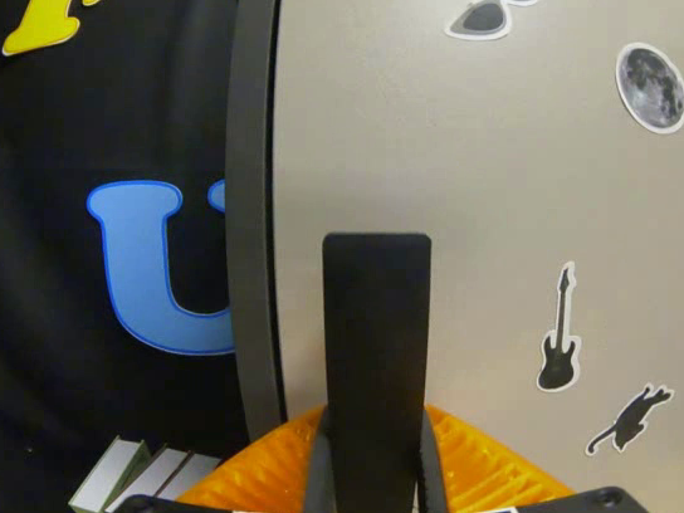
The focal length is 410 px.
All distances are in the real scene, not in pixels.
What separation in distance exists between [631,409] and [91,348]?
28.21 inches

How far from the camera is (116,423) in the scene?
1.956 feet

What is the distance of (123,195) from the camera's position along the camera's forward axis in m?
0.582

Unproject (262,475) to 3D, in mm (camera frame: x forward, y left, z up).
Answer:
(95, 22, -68)

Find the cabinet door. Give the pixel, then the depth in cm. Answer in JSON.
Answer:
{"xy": [541, 182], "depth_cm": 14.8}

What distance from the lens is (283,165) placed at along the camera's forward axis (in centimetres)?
14.9

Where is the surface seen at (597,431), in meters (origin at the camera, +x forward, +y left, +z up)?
(0.164, -0.128, -0.107)

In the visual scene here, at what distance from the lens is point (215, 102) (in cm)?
59.4

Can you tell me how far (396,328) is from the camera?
0.109 m

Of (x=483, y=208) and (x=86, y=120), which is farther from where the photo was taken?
(x=86, y=120)

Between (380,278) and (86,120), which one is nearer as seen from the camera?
(380,278)

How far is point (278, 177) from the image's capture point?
0.149 metres

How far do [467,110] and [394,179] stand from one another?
4.3 centimetres

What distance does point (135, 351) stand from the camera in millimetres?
600

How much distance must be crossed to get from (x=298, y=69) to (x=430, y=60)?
5.2 centimetres

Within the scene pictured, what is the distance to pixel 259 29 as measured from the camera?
0.140m

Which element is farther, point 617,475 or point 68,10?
point 68,10

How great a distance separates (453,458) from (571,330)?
97 mm
